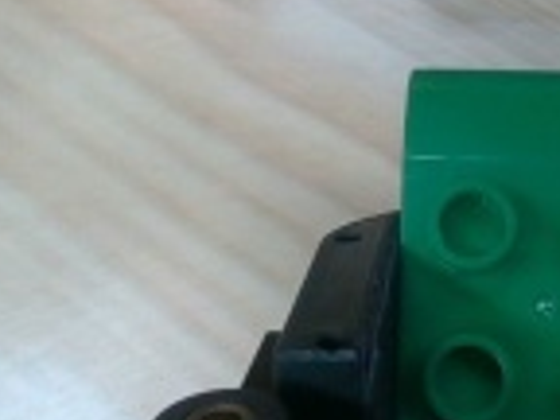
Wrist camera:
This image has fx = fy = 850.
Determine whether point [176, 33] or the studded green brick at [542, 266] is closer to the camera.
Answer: The studded green brick at [542, 266].
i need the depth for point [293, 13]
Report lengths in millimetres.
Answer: 164 millimetres.
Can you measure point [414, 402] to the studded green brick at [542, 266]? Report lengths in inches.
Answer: 0.8 inches.
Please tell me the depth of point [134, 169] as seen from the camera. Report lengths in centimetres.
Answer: 16.5 centimetres.
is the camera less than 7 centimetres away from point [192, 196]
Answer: No.
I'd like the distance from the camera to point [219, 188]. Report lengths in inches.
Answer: 6.3 inches.
